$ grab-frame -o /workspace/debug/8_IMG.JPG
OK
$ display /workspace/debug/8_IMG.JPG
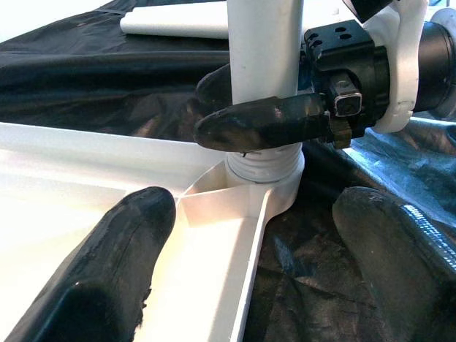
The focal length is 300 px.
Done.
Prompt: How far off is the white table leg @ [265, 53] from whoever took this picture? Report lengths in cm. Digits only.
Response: 13.4

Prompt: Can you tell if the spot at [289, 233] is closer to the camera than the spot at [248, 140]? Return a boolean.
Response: False

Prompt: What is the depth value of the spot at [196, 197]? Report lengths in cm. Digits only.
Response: 17.6

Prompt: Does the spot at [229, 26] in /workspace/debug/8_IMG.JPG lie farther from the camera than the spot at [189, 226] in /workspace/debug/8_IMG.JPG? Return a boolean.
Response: False

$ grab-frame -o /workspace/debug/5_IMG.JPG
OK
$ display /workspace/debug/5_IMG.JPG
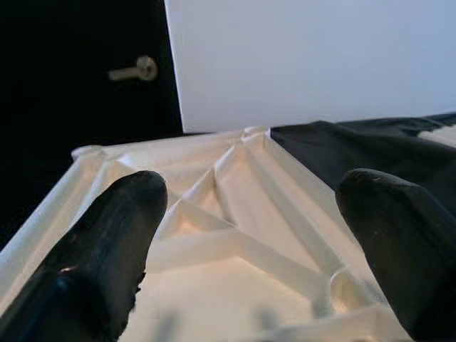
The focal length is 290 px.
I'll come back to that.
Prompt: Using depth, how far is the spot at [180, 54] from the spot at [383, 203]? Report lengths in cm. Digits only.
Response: 63.3

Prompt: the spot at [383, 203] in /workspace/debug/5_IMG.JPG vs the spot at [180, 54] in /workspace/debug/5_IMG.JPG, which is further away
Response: spot at [180, 54] in /workspace/debug/5_IMG.JPG

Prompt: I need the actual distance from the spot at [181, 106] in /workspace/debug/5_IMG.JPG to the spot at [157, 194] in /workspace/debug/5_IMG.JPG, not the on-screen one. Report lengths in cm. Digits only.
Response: 60.7

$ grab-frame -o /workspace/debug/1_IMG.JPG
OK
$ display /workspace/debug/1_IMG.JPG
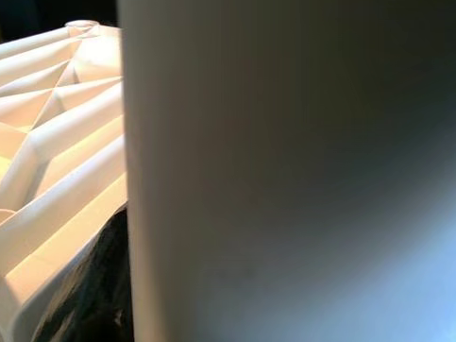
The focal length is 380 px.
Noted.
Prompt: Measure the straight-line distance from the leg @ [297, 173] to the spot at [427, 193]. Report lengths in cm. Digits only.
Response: 1.9

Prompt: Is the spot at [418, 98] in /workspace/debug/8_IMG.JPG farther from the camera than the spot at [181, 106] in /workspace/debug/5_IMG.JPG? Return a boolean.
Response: False

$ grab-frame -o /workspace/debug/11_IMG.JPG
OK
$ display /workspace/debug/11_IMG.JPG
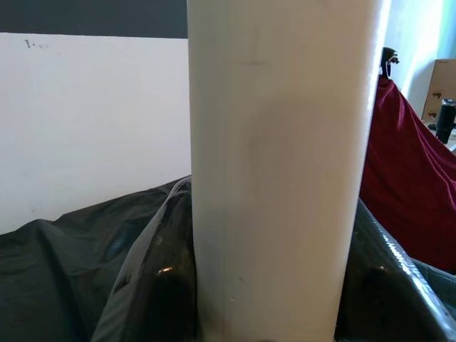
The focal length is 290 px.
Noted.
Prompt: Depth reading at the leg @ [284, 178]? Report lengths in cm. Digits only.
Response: 5.4

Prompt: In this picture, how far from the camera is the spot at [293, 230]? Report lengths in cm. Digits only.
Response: 5.5

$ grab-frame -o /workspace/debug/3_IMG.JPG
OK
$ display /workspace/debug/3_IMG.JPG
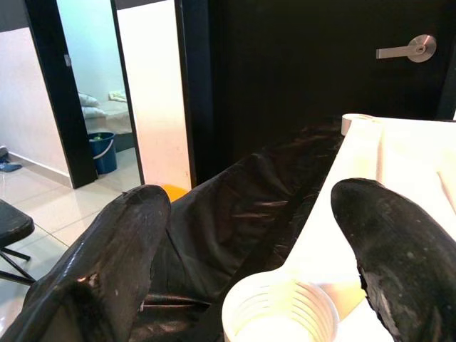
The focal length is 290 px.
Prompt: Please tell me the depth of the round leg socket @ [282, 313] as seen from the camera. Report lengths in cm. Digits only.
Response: 13.1

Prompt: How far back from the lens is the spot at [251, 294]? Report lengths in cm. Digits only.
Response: 13.4

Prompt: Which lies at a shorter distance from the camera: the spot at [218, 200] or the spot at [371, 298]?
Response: spot at [371, 298]

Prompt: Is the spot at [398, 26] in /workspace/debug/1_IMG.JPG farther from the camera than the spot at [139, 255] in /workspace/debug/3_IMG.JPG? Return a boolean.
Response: False

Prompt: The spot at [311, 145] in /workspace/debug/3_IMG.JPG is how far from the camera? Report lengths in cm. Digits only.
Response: 44.5

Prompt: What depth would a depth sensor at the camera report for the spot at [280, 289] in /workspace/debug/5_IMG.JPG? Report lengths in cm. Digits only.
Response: 23.8

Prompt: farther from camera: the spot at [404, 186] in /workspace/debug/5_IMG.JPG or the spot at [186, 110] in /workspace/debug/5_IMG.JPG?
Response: spot at [186, 110] in /workspace/debug/5_IMG.JPG

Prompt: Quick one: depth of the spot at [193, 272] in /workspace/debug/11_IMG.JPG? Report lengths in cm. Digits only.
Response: 6.2

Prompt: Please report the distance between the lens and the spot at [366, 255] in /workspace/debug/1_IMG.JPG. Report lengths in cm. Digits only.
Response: 5.7

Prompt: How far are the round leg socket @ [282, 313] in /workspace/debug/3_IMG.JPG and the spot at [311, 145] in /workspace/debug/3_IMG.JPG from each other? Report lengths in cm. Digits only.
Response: 34.7

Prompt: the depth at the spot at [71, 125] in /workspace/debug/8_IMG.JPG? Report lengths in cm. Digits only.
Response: 28.2

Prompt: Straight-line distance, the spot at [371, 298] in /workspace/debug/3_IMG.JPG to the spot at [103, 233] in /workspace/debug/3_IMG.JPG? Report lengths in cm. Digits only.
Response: 7.4

